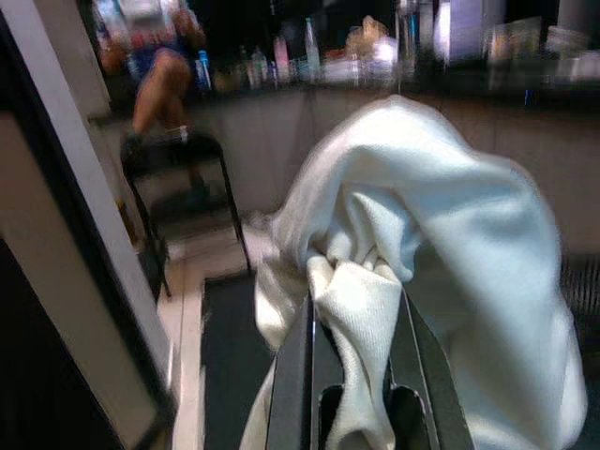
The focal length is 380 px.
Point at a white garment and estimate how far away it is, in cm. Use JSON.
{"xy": [392, 208], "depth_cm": 9.1}
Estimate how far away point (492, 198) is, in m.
0.090
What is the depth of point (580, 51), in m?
1.005
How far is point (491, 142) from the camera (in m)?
0.894
